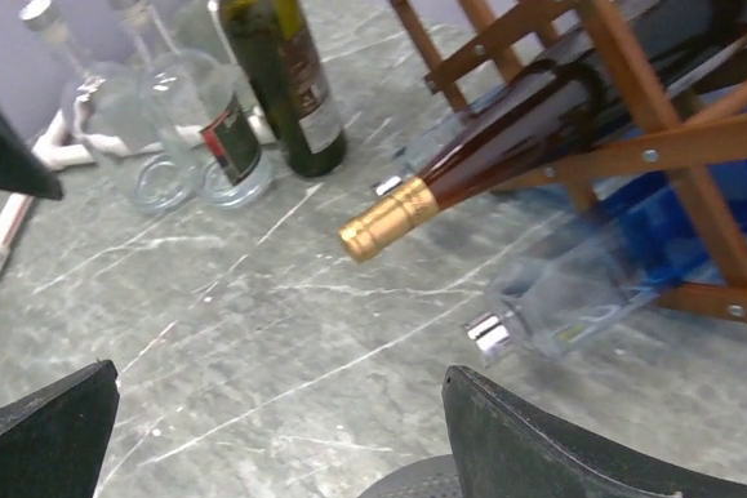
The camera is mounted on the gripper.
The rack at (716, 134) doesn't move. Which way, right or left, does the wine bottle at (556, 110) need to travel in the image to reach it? right
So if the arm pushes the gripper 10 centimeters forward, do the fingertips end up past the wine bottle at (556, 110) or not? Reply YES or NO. NO
